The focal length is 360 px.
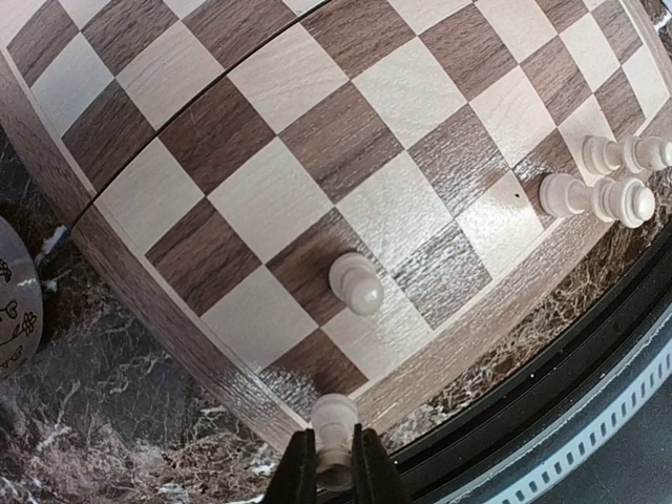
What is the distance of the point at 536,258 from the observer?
0.128m

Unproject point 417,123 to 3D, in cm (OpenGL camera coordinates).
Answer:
(3.1, 4.4, -11.4)

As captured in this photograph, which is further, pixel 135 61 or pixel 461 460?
pixel 461 460

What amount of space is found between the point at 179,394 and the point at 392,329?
4.12 inches

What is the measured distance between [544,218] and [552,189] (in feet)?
0.048

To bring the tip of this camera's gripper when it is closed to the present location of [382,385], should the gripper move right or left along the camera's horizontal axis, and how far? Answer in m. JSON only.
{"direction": "right", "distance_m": 0.019}

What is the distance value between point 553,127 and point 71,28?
0.193 metres

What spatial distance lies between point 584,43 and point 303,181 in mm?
140

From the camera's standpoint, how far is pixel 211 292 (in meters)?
0.119

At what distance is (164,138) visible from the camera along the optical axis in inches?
4.23

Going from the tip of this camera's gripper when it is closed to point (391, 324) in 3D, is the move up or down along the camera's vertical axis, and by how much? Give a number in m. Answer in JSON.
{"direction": "up", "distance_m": 0.028}

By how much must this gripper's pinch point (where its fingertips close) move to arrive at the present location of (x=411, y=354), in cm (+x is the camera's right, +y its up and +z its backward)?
(2.9, 1.6, -3.8)

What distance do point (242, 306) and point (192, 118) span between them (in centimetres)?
6.6

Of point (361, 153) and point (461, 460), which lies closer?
point (361, 153)

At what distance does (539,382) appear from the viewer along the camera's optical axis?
16.9cm

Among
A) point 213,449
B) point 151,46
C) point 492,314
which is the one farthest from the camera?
point 213,449

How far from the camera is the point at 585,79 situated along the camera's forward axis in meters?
0.115

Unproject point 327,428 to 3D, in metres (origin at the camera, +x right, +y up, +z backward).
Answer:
(0.000, -0.055, -0.103)

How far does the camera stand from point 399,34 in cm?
10.7

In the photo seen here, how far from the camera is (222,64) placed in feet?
0.343

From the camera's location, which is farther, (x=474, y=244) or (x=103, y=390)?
(x=103, y=390)

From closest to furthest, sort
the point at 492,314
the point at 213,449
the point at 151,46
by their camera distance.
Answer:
the point at 151,46 → the point at 492,314 → the point at 213,449

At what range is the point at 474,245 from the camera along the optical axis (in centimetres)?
12.4

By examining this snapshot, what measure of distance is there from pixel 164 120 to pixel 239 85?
0.028 metres

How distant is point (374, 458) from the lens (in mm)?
73

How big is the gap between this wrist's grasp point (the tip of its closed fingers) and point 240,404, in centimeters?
5.1

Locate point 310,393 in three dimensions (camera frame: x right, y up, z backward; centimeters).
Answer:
(-0.6, -5.3, -13.0)
